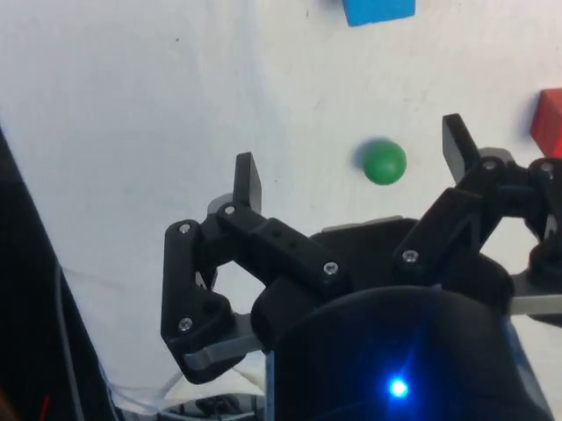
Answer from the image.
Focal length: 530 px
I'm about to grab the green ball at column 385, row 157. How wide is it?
1.6 in
